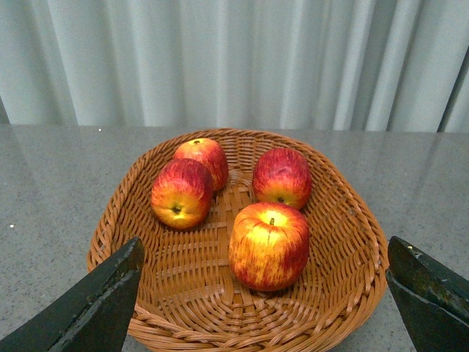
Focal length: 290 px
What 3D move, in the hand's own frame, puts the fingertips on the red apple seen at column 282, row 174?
Right 4.3 cm / down 8.3 cm / forward 20.0 cm
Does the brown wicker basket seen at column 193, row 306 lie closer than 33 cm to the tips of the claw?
Yes
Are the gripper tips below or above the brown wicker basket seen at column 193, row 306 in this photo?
Above
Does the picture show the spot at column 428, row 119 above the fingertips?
Yes
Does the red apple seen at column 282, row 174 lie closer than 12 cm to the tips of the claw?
No
